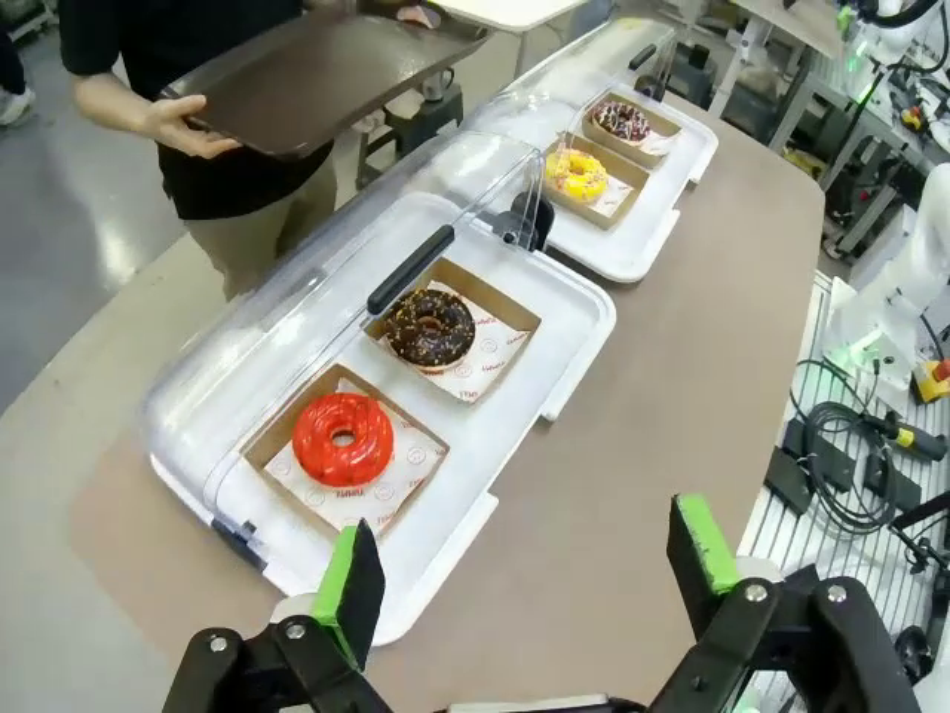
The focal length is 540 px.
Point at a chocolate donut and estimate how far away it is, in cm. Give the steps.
Position in the image: (431, 326)
Endpoints: (388, 330), (474, 330)
Span in the image = 474 − 388 = 86 px
True span ≈ 8.9 cm
Distance = focal length × true span / span in the image = 540 × 8.9 / 86 = 55.9 cm
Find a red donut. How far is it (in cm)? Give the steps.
Position in the image: (334, 464)
Endpoints: (293, 440), (392, 440)
Span in the image = 392 − 293 = 99 px
True span ≈ 9.2 cm
Distance = focal length × true span / span in the image = 540 × 9.2 / 99 = 50.2 cm
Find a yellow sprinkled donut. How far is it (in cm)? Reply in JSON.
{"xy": [572, 170], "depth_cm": 70.9}
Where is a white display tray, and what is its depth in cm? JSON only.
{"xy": [437, 526], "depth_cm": 46.7}
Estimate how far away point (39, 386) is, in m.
1.352
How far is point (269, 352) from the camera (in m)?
0.346
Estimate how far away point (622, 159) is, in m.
0.722
